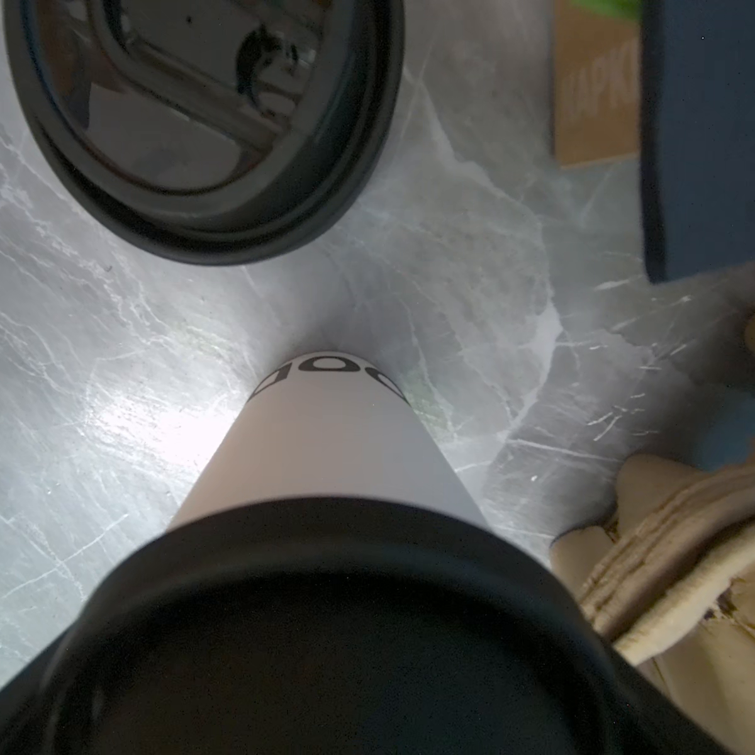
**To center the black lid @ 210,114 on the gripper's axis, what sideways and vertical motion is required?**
Left by 2.2 centimetres / up by 9.1 centimetres.

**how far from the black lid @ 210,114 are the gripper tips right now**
~10.0 centimetres.

